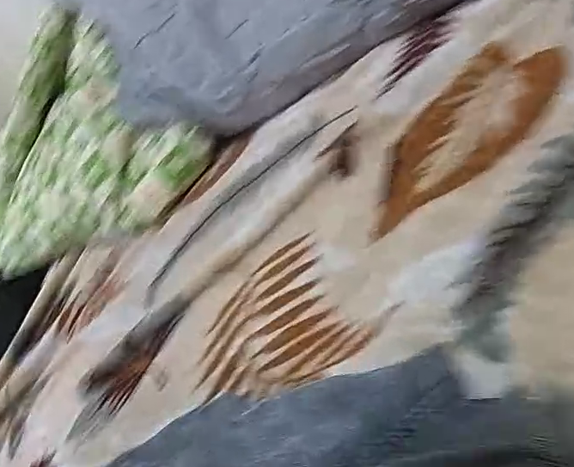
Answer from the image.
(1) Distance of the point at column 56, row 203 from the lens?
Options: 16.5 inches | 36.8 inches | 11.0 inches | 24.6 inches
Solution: 24.6 inches
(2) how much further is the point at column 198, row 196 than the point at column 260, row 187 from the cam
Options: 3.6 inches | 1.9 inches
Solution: 3.6 inches
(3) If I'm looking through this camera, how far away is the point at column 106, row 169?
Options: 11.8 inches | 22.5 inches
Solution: 22.5 inches
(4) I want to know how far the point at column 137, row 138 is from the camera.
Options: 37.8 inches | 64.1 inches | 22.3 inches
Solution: 22.3 inches
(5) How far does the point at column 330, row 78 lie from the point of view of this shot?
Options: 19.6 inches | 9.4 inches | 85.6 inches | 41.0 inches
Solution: 19.6 inches
